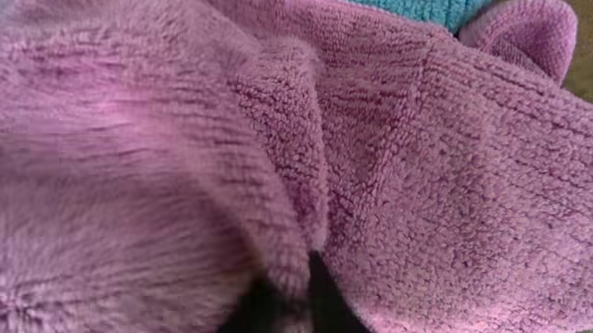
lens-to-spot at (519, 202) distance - 93 millimeters.
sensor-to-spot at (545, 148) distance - 92 millimeters.
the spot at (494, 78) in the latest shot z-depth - 94 millimeters.
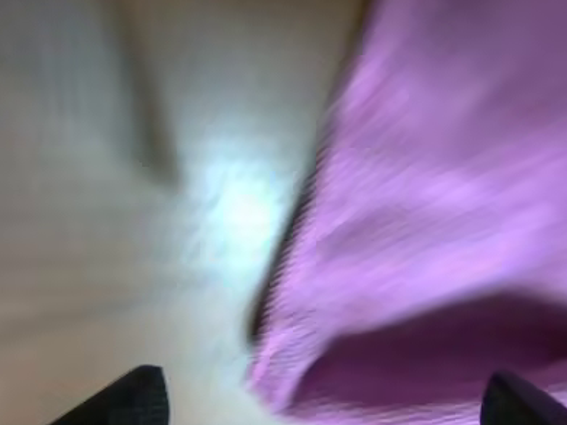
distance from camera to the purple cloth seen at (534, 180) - 127 millimeters.
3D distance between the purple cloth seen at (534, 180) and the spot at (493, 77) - 35 millimeters.
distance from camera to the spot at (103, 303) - 143 millimeters.
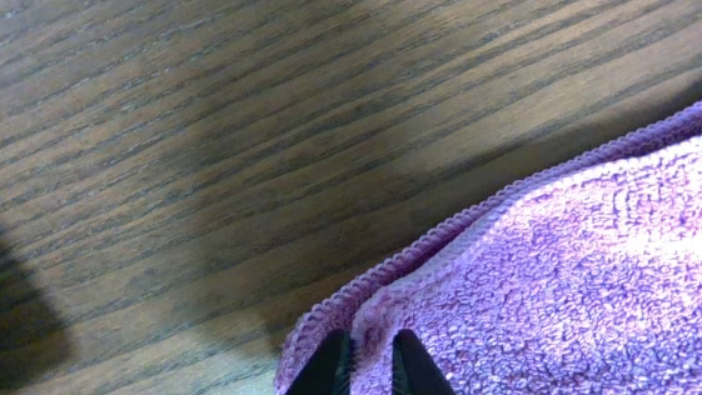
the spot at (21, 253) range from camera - 118 millimeters.
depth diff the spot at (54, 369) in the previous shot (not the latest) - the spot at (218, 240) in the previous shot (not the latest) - 23 millimeters.
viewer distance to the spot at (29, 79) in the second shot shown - 105 millimeters.
